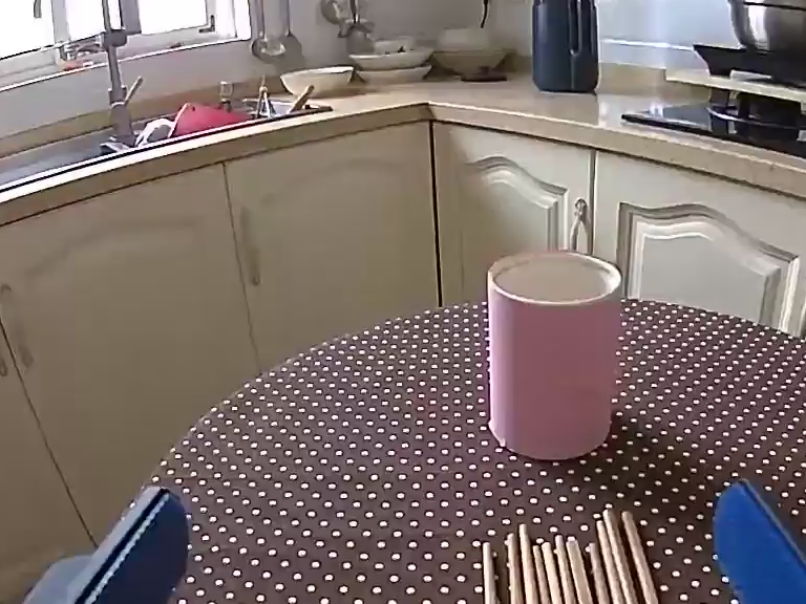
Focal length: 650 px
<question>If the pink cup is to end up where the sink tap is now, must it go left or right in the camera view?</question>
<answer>Left.</answer>
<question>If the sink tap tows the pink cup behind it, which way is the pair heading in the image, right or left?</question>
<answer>Left.</answer>
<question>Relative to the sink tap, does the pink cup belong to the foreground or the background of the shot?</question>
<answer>The foreground.</answer>
